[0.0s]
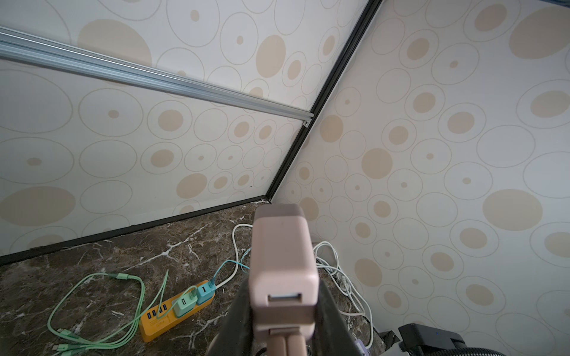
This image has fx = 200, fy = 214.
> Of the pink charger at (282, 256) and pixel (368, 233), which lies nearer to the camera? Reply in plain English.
From the camera's viewpoint, the closer of the pink charger at (282, 256) and pixel (368, 233) is the pink charger at (282, 256).
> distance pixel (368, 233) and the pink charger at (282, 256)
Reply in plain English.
The distance from pixel (368, 233) to the pink charger at (282, 256) is 79.2 cm.
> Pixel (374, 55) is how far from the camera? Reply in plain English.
The distance between the camera and pixel (374, 55) comes out to 70.4 cm.
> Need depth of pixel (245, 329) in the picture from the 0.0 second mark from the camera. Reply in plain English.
The distance between the lens and pixel (245, 329) in the picture from the 0.0 second mark is 6.9 cm.
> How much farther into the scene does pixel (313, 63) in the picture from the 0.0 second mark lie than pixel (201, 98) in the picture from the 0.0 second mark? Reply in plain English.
Pixel (313, 63) in the picture from the 0.0 second mark is more remote from the camera than pixel (201, 98) in the picture from the 0.0 second mark by 18.1 cm.
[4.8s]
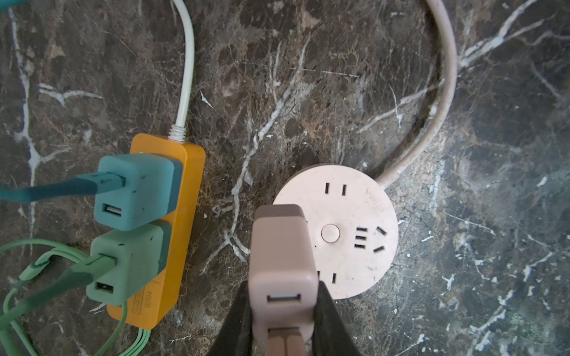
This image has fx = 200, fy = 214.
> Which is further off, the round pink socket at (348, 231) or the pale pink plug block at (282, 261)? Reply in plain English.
Between the round pink socket at (348, 231) and the pale pink plug block at (282, 261), the object deeper in the scene is the round pink socket.
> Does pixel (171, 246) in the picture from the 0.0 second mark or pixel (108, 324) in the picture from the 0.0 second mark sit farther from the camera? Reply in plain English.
Depth comparison of pixel (171, 246) in the picture from the 0.0 second mark and pixel (108, 324) in the picture from the 0.0 second mark: the farther is pixel (171, 246) in the picture from the 0.0 second mark.
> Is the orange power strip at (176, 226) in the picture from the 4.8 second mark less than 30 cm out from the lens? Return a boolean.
True
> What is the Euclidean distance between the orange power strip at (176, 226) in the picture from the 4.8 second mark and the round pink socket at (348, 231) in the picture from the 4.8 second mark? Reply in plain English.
The straight-line distance between the orange power strip at (176, 226) in the picture from the 4.8 second mark and the round pink socket at (348, 231) in the picture from the 4.8 second mark is 14.0 cm.
